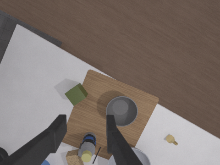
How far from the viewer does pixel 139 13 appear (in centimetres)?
103.6

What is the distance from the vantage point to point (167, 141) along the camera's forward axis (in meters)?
0.465

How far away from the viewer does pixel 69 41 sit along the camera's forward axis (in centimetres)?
103.7

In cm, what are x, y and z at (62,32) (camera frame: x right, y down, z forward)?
(-42.1, -44.6, 102.2)

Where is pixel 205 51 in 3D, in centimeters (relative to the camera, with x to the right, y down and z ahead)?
(84.6, -27.3, 112.1)

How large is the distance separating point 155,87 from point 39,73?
1.012 metres

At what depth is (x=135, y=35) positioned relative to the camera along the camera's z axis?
1.063 meters

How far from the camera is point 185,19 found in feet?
3.499

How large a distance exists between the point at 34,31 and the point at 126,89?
1.962ft

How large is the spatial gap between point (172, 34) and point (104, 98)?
0.992m

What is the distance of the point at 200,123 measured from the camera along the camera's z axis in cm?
123.1

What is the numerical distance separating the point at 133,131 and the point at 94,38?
86.2cm

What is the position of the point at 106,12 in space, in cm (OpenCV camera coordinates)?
(-3.0, -59.9, 101.9)

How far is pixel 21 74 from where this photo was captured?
0.395 m

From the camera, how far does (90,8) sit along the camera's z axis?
1.005 m

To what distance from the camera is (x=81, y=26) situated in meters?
1.023

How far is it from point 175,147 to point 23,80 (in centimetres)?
61.6

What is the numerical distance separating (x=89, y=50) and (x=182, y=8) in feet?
2.852
